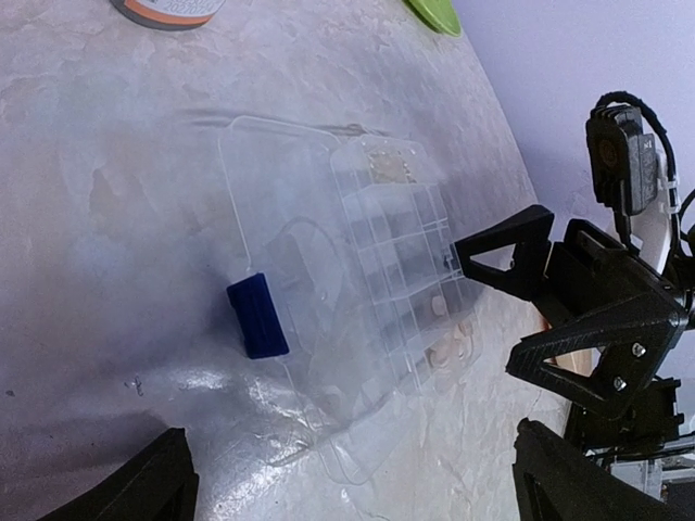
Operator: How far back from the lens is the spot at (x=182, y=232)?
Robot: 11 cm
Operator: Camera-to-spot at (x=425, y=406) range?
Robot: 19 cm
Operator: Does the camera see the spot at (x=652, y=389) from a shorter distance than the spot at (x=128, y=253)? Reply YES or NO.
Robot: NO
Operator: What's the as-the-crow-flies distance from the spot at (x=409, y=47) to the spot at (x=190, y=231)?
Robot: 27 cm
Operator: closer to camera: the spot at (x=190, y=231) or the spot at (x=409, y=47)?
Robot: The spot at (x=190, y=231)
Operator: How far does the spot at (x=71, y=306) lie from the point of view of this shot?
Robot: 8 cm
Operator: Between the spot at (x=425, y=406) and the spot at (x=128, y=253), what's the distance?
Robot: 16 cm
